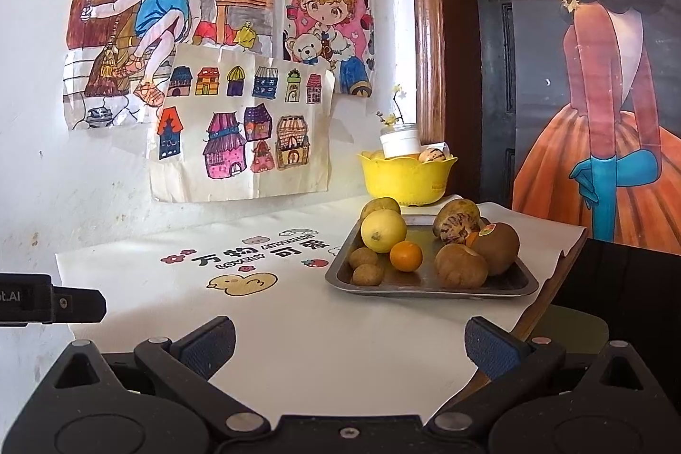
(1) closer to camera: the orange dress or the round yellow lemon?
Solution: the round yellow lemon
(2) Please tell me whether the tabletop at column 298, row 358 or the rectangular metal tray is farther from the camera.
Solution: the rectangular metal tray
(3) In the real world, how wide is the small orange citrus fruit at column 406, row 256?
Solution: about 3.5 cm
(4) For my depth test, please say which of the sticker and the striped cream-and-purple fruit at column 455, row 227 is the farther object.
Solution: the striped cream-and-purple fruit
(5) farther from camera: the rough brown oval fruit at column 460, row 267 or the small orange citrus fruit at column 406, row 256?
Solution: the small orange citrus fruit
